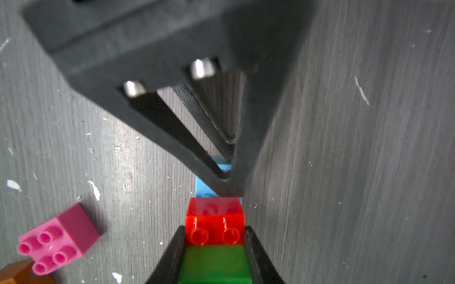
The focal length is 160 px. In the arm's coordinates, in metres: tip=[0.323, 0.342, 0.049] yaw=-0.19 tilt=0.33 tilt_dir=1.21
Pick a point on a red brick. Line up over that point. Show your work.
Red brick: pixel (215, 215)
Spot straight below the gripper: (222, 233)
Error right in the image ≈ -0.004 m
Error up in the image ≈ 0.017 m
Image right, in the arm's axes = (cos(yaw), sin(yaw)) = (cos(-0.19), sin(-0.19)) = (0.982, -0.189)
Image up, in the arm's axes = (-sin(yaw), cos(yaw)) = (0.189, 0.982)
Move = error right × image right + error up × image up = -0.004 × (0.982, -0.189) + 0.017 × (0.189, 0.982) = (-0.001, 0.017) m
New position = tip + move = (0.323, 0.342) + (-0.001, 0.017) = (0.322, 0.359) m
Length of the move = √((-0.001)² + 0.017²) = 0.017 m
Already lined up (within 0.02 m)? 0.017 < 0.02, so yes
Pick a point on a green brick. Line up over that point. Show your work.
Green brick: pixel (215, 263)
Spot straight below the gripper: (222, 233)
Error right in the image ≈ -0.004 m
Error up in the image ≈ 0.002 m
Image right, in the arm's axes = (cos(yaw), sin(yaw)) = (cos(-0.19), sin(-0.19)) = (0.982, -0.189)
Image up, in the arm's axes = (-sin(yaw), cos(yaw)) = (0.189, 0.982)
Move = error right × image right + error up × image up = -0.004 × (0.982, -0.189) + 0.002 × (0.189, 0.982) = (-0.004, 0.003) m
New position = tip + move = (0.323, 0.342) + (-0.004, 0.003) = (0.319, 0.345) m
Length of the move = √((-0.004)² + 0.003²) = 0.005 m
Already lined up (within 0.02 m)? 0.005 < 0.02, so yes
